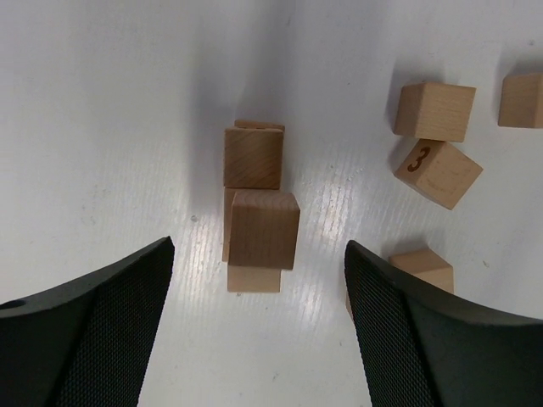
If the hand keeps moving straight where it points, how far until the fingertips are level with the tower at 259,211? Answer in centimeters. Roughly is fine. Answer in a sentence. Projected onto the approach axis, the distance from the fingertips to the tower at 259,211 comes to 1cm.
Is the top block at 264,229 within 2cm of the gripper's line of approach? yep
